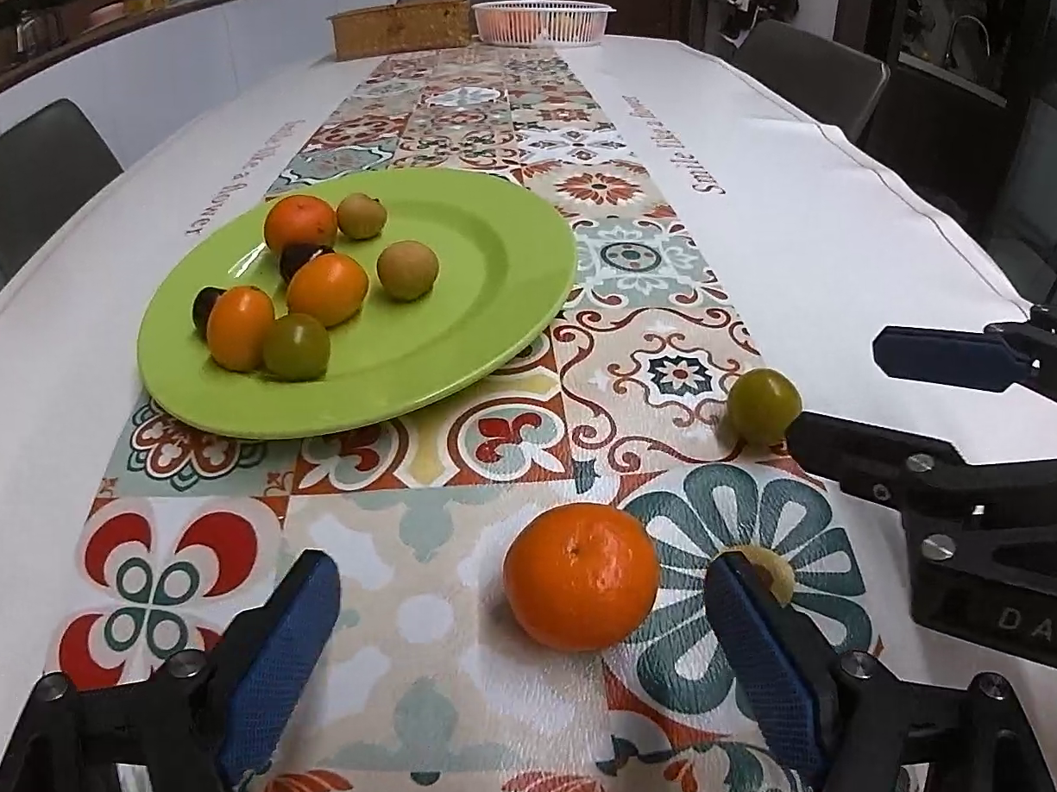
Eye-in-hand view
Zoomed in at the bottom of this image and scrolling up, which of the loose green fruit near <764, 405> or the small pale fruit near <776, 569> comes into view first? The small pale fruit
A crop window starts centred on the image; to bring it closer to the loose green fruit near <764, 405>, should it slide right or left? Right
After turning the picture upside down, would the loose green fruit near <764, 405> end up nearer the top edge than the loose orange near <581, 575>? No
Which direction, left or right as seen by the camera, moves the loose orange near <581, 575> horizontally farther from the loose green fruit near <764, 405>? Left
